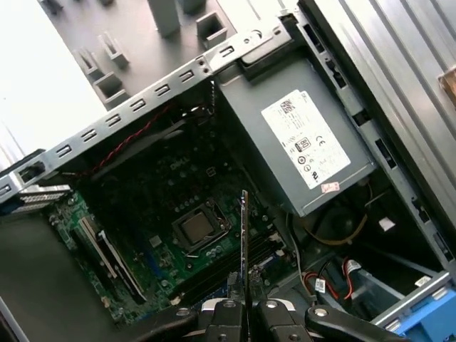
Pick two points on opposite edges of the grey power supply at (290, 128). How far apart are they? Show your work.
Actual span: about 11.6 cm
Edges: (261, 78), (331, 197)
Span in the image = sqrt((331 - 261)^2 + (197 - 78)^2) = 138 px
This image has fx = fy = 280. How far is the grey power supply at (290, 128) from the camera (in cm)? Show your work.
Distance = focal length * actual span / span in the image = 280 * 11.6 / 138 = 23.5 cm
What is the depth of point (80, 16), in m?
0.376
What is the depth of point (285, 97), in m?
0.238
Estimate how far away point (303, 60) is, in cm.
23.8
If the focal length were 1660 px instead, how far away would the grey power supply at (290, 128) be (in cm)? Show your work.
Distance = focal length * actual span / span in the image = 1660 * 11.6 / 138 = 139.5 cm
